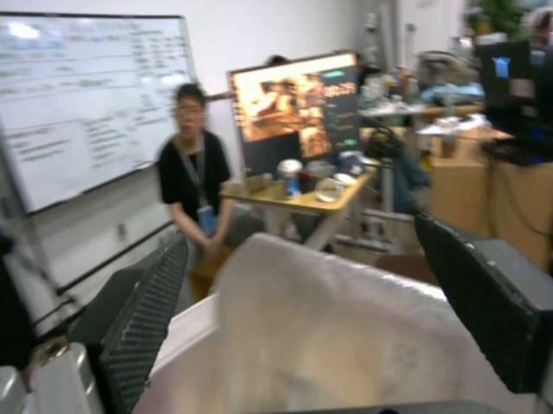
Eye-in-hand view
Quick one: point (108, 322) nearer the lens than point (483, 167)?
Yes.

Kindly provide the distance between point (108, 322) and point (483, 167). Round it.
55 inches.

